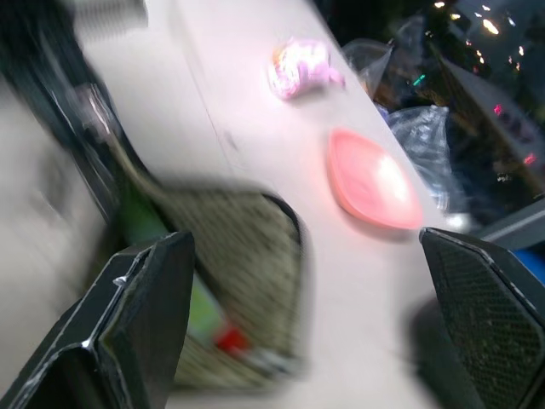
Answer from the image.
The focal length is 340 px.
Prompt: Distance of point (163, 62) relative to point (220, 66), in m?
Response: about 0.082 metres

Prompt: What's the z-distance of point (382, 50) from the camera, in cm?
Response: about 90.5 centimetres

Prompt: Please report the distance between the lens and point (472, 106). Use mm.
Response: about 892 millimetres

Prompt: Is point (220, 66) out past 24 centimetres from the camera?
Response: yes

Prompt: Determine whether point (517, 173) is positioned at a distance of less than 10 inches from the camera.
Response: no

